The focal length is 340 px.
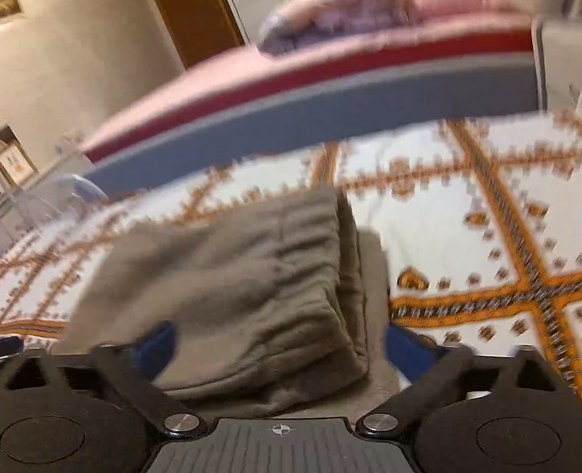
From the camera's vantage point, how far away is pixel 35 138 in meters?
2.05

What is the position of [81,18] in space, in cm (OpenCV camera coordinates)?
(-212.5, -226.7, 243.4)

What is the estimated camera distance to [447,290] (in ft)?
0.75

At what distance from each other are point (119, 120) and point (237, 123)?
0.81 metres

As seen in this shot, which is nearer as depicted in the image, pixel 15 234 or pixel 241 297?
pixel 241 297

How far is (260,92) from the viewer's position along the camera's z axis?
1.02 m

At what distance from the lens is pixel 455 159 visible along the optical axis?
360 millimetres

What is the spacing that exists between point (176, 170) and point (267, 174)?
81.5 centimetres

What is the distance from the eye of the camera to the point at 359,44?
0.90m

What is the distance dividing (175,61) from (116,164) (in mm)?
3515

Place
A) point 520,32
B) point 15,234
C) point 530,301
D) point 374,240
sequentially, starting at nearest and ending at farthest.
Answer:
point 530,301, point 374,240, point 520,32, point 15,234

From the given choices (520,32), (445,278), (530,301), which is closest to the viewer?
(530,301)

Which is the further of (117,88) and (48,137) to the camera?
(117,88)

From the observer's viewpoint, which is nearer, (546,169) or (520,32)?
(546,169)

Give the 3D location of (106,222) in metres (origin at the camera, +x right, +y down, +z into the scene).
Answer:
(-0.346, -0.029, 0.568)

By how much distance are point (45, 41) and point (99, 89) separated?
0.80 metres

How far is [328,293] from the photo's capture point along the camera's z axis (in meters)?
0.17

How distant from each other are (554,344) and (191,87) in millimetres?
1478

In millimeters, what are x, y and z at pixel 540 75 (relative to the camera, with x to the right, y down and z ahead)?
(755, -489, 727)

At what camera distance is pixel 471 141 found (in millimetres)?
380

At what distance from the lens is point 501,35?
2.439 feet

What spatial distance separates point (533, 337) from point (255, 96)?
1.04m

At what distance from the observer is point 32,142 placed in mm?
2030
